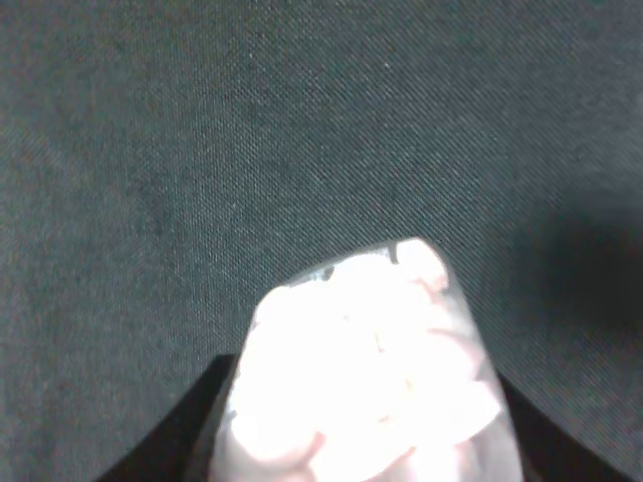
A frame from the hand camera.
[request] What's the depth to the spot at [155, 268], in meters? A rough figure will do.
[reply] Approximately 0.29 meters.
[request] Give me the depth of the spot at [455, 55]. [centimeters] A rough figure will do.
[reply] Somewhere near 25 centimeters.
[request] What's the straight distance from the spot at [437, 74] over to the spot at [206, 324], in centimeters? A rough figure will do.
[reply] Best guess: 16 centimeters.
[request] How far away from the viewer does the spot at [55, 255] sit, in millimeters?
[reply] The depth is 288 millimeters.
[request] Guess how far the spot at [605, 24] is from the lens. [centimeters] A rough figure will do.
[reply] 24 centimeters, roughly.
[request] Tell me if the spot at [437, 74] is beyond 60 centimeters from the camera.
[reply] nope
